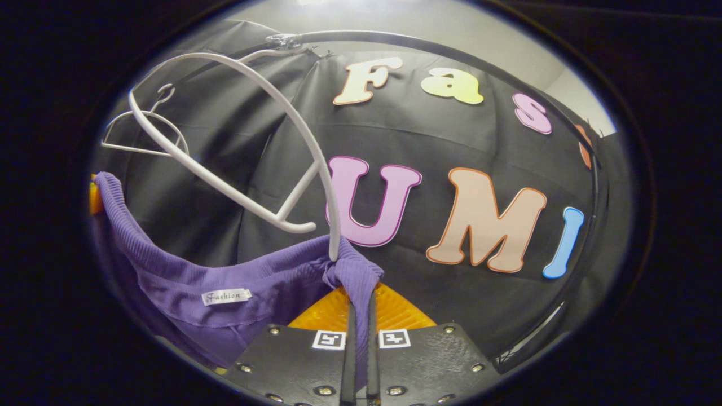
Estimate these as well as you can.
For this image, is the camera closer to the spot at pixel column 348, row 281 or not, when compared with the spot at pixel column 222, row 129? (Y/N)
Y.
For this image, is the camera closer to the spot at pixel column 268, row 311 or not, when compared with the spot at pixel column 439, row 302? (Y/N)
Y.
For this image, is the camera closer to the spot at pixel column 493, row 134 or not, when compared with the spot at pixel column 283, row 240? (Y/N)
Y.
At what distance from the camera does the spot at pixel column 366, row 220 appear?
Approximately 0.509 m.
